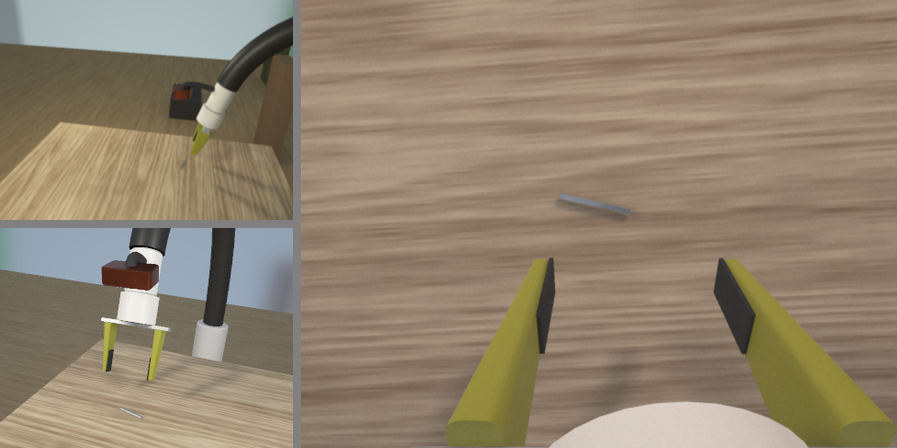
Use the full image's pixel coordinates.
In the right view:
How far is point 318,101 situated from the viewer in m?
0.198

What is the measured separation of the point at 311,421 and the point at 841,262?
0.320 m

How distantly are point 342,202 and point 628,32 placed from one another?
179 mm

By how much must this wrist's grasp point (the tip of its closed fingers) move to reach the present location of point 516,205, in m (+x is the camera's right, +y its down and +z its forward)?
(-0.060, -0.031, 0.049)

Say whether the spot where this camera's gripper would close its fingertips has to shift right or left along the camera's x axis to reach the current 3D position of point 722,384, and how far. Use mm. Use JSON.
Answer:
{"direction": "right", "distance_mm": 55}

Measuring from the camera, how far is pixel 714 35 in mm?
186

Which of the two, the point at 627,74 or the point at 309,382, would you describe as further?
the point at 309,382

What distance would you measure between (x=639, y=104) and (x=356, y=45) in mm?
151

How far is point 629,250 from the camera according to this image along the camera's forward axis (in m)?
0.202

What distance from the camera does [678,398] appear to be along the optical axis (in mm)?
212

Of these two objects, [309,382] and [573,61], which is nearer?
[573,61]

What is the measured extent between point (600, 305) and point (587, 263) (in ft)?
0.082

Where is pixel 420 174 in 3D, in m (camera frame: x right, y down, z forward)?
(-0.097, -0.027, 0.201)

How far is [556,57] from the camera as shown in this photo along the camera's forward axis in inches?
7.49

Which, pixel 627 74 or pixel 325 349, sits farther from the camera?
pixel 325 349

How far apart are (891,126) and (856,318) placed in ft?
0.334

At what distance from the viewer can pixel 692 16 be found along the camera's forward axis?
0.185 metres

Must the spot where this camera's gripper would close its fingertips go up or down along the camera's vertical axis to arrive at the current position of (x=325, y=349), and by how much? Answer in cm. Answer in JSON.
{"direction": "down", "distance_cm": 5.2}

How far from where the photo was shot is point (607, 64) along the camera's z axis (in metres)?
0.190

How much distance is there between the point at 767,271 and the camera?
0.200 m

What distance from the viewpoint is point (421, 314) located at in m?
0.212

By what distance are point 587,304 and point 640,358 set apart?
44 millimetres

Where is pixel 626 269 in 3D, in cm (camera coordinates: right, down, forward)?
(1.6, 2.5, 20.4)

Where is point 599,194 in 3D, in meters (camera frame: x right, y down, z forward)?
(0.000, -0.016, 0.199)

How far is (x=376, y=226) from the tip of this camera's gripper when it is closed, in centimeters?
15.0
